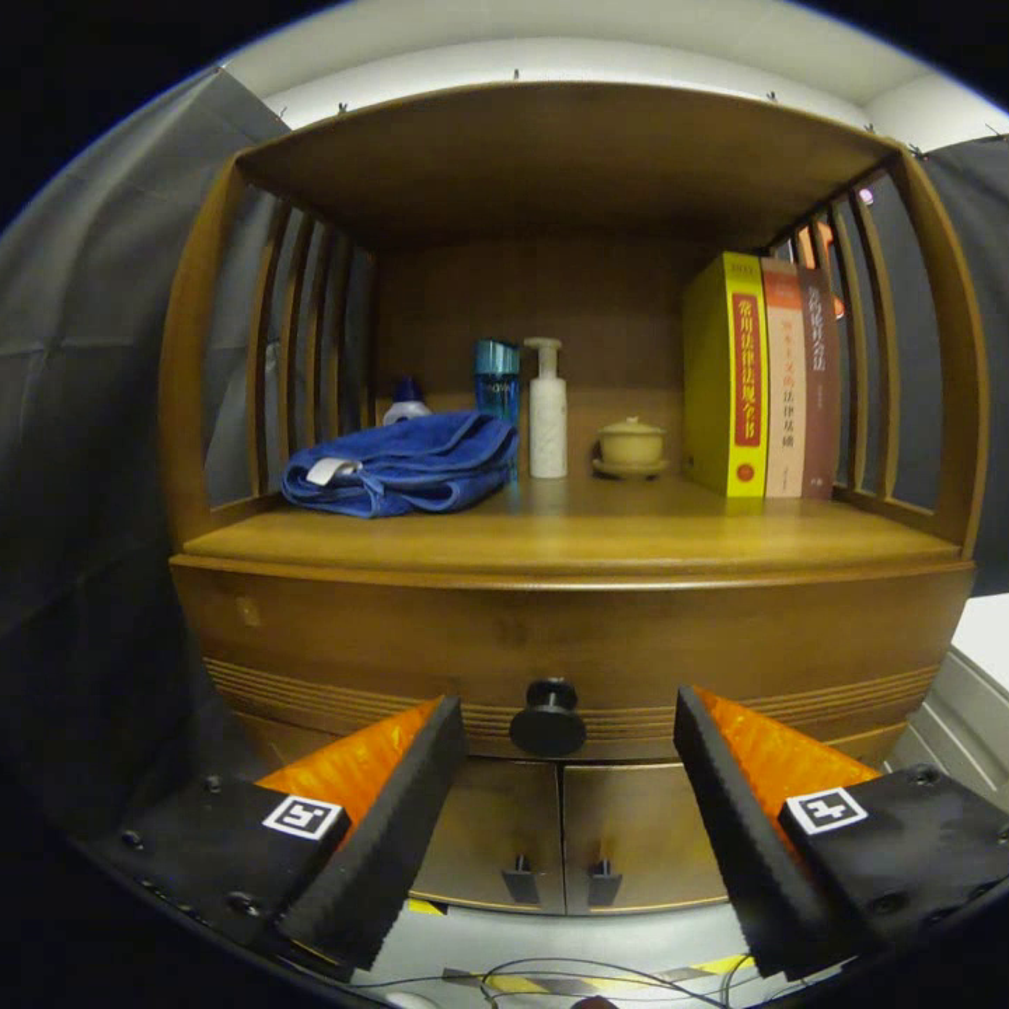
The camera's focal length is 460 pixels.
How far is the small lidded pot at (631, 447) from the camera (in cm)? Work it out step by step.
Physical size ≈ 8.7 cm
Edge pixels: (593, 448), (664, 448)
Apparent size = 664 − 593 = 71 px
Distance = focal length × physical size ÷ apparent size = 460 × 8.7 ÷ 71 = 56.4 cm
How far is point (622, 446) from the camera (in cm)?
53.2
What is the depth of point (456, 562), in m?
0.25
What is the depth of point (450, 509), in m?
0.36
